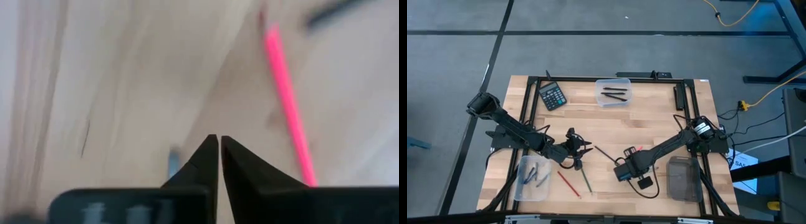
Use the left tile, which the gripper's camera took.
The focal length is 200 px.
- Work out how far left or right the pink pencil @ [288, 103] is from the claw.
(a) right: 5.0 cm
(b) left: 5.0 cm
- a
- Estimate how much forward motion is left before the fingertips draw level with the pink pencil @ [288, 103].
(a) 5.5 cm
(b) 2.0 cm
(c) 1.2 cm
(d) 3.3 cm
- d
